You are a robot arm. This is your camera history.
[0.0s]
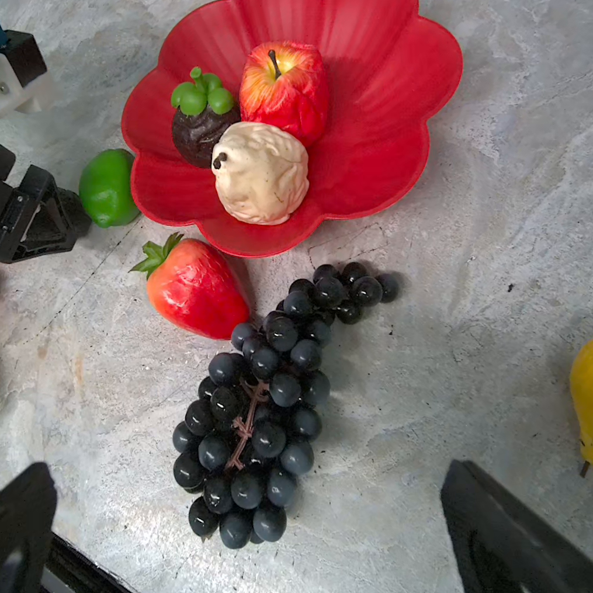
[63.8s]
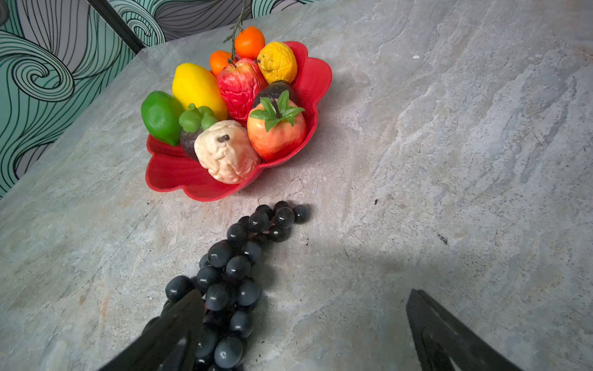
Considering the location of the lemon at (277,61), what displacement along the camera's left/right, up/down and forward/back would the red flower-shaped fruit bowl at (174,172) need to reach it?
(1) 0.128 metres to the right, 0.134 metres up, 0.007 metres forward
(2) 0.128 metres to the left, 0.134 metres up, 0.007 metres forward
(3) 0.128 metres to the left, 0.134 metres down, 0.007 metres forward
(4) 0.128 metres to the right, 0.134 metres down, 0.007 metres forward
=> 1
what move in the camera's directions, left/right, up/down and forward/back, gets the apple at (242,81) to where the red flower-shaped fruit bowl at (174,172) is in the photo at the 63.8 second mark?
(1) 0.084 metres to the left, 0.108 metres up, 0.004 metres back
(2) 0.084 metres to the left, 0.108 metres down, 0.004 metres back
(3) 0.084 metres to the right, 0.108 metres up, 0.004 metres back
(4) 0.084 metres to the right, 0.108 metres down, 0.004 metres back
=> 2
